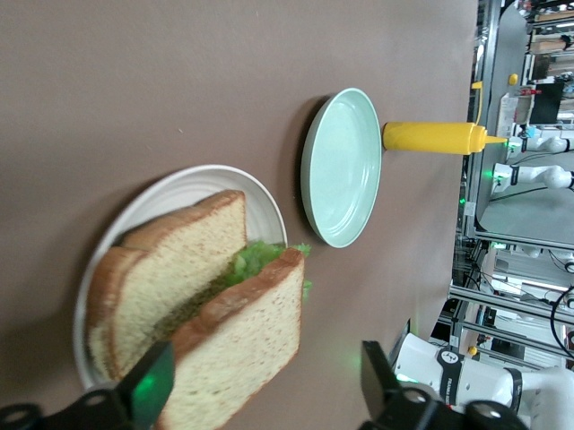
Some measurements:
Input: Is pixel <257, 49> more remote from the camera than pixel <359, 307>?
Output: No.
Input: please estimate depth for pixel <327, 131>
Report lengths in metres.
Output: 0.417
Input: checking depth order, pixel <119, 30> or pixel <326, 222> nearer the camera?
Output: pixel <119, 30>
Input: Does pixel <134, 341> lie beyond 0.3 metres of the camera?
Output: No.
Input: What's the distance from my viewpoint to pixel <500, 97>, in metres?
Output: 2.038
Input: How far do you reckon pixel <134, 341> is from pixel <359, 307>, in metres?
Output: 0.471
